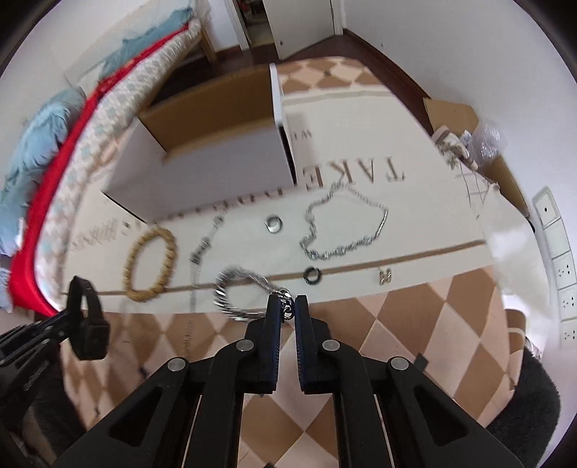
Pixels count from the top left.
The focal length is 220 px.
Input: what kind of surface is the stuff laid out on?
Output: It's on a table with a cream and brown diamond-patterned top.
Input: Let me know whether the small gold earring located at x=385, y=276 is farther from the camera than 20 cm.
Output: no
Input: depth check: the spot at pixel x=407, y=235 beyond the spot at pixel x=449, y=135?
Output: no
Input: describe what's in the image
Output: A black robot gripper reaches over a patterned table holding an open box and several pieces of jewelry, including chains, bracelets and rings, with a bed to the left.
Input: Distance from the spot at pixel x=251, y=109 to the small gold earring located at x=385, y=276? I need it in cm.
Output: 23.2 cm
